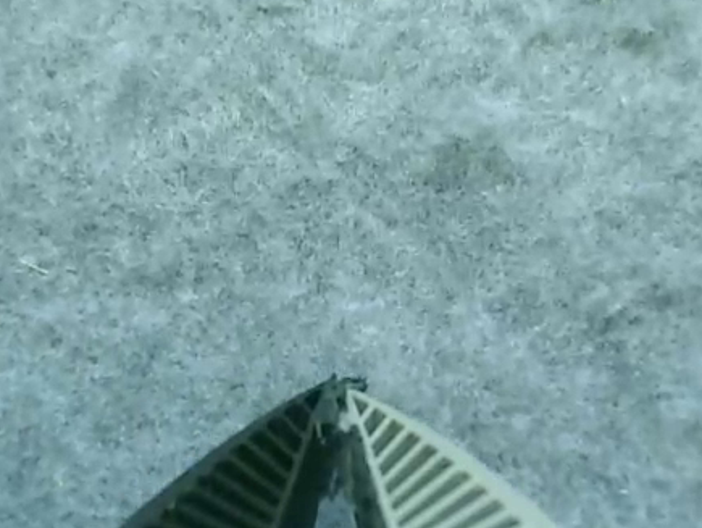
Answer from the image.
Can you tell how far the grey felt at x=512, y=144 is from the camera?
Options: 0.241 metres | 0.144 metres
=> 0.144 metres
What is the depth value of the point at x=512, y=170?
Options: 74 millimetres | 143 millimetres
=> 143 millimetres
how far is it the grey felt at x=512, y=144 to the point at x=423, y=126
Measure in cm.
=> 1.8 centimetres
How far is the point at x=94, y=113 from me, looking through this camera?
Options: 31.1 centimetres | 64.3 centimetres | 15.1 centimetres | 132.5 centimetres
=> 15.1 centimetres
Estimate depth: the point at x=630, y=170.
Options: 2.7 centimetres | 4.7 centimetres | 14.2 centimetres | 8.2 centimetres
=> 14.2 centimetres
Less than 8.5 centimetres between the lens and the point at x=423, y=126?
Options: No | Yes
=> No
